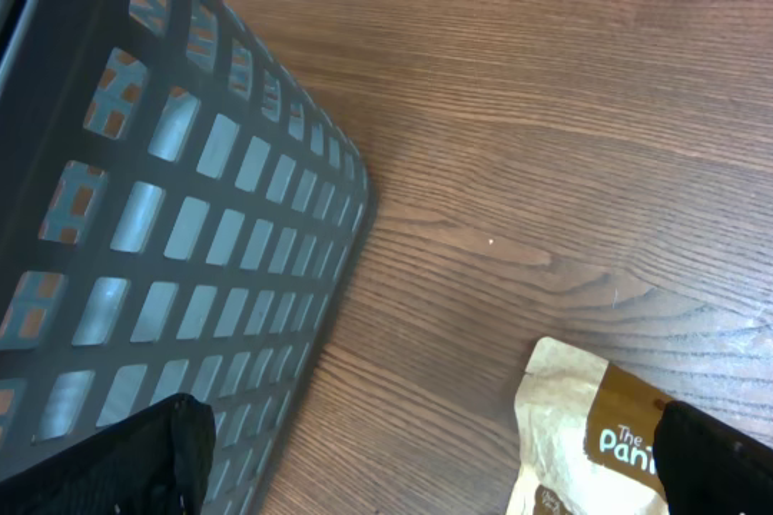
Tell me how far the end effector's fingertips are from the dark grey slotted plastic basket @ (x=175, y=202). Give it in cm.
My estimate: 13.7 cm.
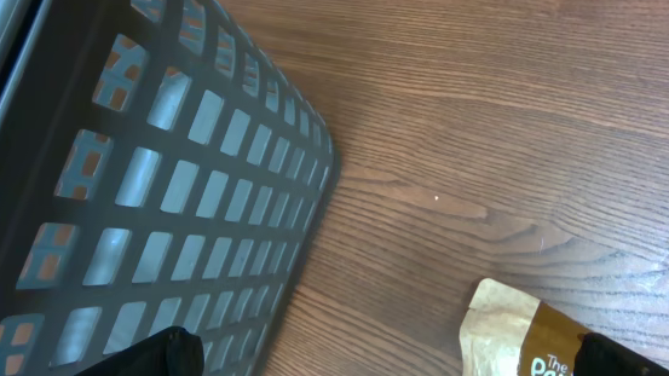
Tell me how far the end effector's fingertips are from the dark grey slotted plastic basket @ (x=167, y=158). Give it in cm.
My estimate: 13.7 cm.
